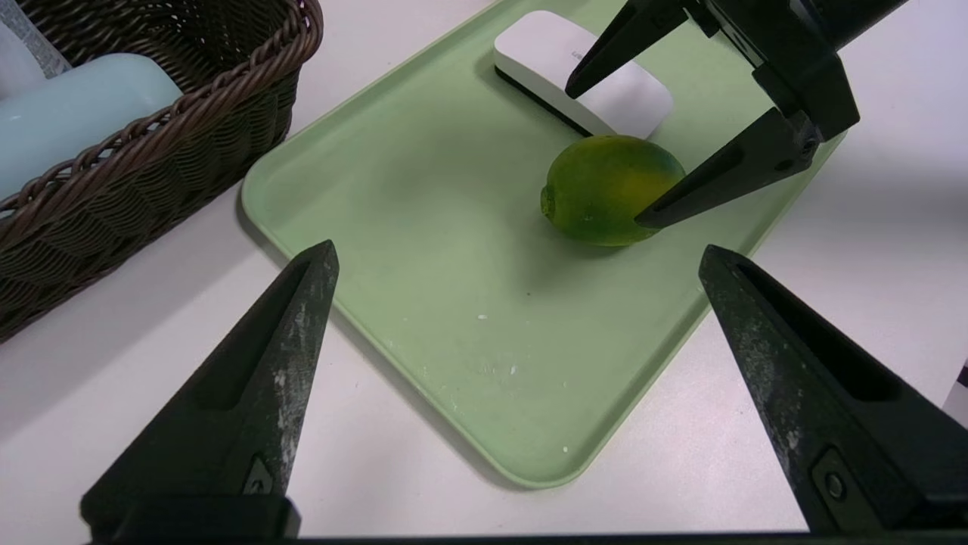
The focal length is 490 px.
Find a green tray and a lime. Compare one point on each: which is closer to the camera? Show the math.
Green tray: at (529, 324), depth ≈ 29.0 cm
Lime: at (613, 172), depth ≈ 26.2 cm
Compare the depths: 26.2 < 29.0
Answer: lime
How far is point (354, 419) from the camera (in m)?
0.263
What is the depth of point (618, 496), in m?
0.256
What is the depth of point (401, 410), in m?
0.267
